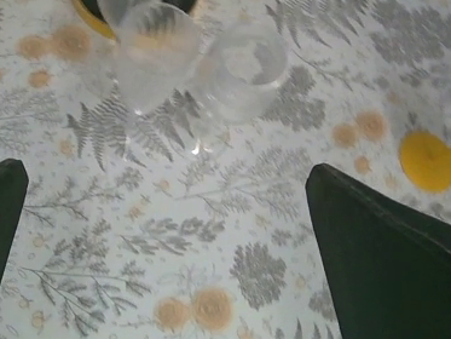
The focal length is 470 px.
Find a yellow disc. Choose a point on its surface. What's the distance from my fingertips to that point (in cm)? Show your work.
Where the fingertips would meet: pixel (160, 172), depth ≈ 14.9 cm
Yellow disc: pixel (428, 164), depth ≈ 55.6 cm
Ahead = object depth - fingertip depth = 55.6 - 14.9 = 40.7 cm
Right of the fingertips ≈ 30.9 cm
Down from the fingertips ≈ 4.2 cm
Total distance = sqrt(ahead^2 + right^2 + down^2) = sqrt(40.7^2 + 30.9^2 + 4.2^2) = 51.3 cm
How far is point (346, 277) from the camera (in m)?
0.12
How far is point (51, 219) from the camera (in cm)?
45.1
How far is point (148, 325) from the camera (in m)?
0.43
